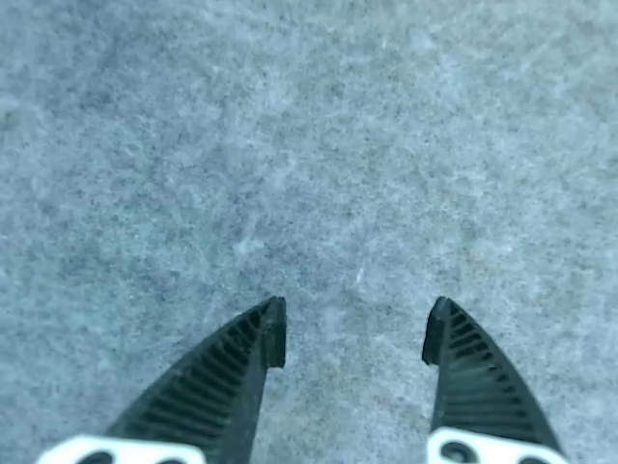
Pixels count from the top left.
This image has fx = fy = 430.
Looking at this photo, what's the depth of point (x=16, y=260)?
5.4 in
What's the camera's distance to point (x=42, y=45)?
5.6 in
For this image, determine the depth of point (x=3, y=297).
5.4 in
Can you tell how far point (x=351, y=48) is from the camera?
5.6 in
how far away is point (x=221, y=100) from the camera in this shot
5.5 in
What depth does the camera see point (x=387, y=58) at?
5.6 in
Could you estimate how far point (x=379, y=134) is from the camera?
5.5 in
